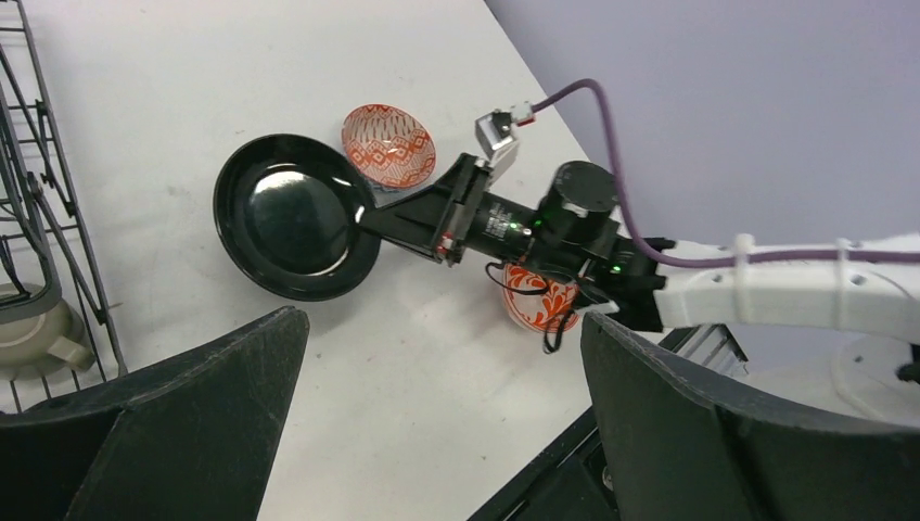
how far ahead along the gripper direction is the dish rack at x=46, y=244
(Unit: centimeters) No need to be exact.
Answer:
6
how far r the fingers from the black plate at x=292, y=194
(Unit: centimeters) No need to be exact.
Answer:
31
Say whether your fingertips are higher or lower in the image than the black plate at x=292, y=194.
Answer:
Lower.
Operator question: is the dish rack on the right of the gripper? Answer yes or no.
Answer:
No.
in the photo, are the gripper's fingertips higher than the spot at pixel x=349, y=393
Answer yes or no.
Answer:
Yes.
